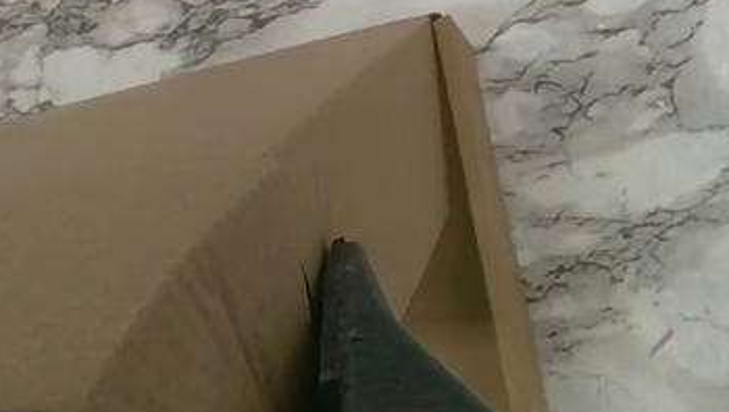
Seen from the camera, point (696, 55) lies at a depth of 31.9cm.
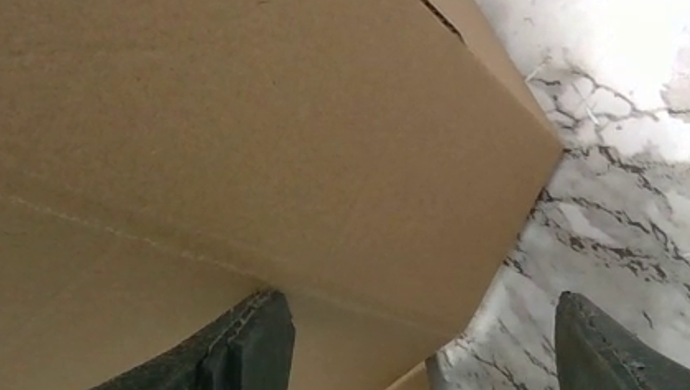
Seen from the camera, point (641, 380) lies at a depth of 8.8cm.
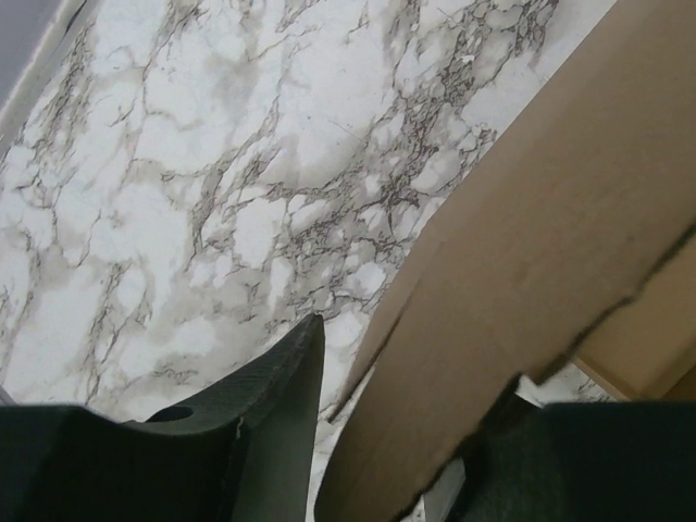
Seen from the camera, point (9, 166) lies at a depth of 45.7cm.
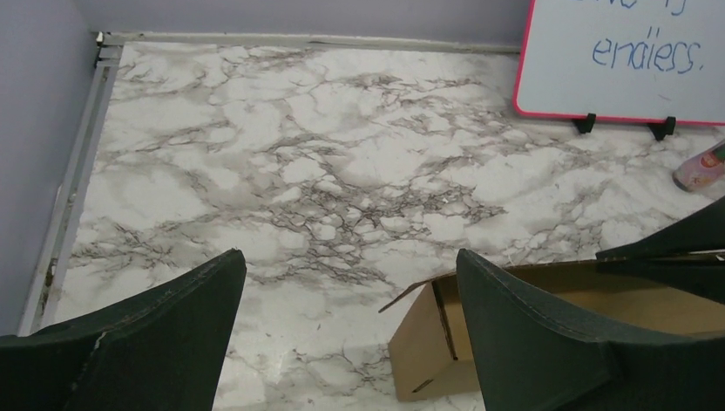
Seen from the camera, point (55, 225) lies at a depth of 45.5cm.
